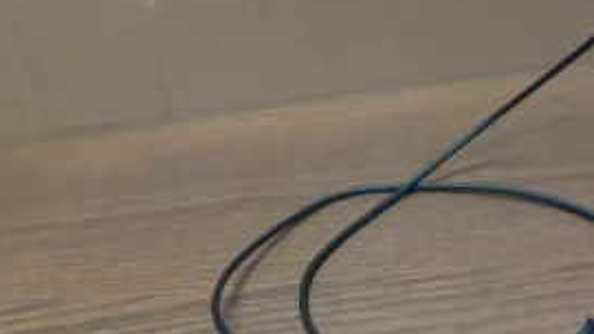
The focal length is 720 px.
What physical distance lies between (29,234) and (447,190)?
297 mm

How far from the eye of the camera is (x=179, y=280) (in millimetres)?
434

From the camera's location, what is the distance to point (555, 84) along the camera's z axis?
1.900 ft

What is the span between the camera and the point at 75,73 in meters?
0.64

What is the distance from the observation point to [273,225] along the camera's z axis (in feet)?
1.55

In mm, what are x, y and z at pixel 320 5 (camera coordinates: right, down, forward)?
(18, -135, 596)

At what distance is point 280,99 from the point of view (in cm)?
63.6

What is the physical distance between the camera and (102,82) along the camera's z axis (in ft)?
2.10

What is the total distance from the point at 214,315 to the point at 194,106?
316mm

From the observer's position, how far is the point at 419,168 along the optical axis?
503mm

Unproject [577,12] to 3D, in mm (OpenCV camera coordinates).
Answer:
(220, -124, 587)

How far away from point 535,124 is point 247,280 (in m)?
0.24

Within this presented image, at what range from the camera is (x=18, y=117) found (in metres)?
0.66

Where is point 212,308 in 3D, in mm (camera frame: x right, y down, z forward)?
(-44, 73, 369)

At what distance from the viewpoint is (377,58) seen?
0.61m

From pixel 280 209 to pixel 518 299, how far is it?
16.9cm
